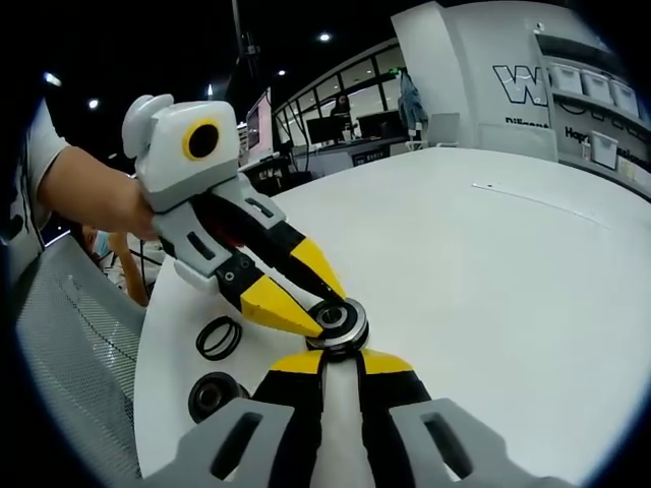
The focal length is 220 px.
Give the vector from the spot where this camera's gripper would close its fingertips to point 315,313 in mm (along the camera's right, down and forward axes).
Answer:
(-17, -20, 13)

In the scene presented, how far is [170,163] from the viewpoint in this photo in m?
0.090

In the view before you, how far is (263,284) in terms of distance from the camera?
0.378 feet

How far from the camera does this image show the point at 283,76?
10.748ft

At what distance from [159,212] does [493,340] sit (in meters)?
0.233

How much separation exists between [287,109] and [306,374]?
554.9 centimetres

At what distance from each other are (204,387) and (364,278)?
0.507 feet

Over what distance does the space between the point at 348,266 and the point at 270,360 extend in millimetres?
115

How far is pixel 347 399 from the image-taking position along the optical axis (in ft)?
0.323

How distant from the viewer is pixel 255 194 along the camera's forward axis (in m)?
0.155

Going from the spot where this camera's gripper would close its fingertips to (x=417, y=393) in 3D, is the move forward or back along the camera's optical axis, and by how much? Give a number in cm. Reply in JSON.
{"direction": "back", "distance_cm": 6.4}

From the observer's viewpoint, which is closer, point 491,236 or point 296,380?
point 296,380

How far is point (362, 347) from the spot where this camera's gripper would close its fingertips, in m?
0.014

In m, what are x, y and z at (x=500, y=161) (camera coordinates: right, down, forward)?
(0.537, -0.289, 0.502)

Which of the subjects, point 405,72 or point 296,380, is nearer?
point 296,380

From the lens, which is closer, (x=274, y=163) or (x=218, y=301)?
(x=218, y=301)

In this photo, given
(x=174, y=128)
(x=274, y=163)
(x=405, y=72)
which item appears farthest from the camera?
(x=405, y=72)

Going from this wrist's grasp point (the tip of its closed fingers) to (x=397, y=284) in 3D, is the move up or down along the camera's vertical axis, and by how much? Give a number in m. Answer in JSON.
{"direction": "up", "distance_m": 0.034}

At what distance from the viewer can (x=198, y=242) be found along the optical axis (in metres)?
0.113

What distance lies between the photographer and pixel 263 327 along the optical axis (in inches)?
6.39

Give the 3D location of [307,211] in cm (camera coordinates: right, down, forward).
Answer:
(-5.1, -7.1, 39.4)

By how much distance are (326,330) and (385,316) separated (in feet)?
0.152

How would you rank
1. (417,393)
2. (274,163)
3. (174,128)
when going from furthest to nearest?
(274,163)
(174,128)
(417,393)

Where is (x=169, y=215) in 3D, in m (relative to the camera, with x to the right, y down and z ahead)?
(-0.110, -0.023, 0.111)

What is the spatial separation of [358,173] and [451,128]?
6.367 ft

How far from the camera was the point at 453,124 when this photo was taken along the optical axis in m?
1.728

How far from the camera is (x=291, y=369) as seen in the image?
0.082 meters
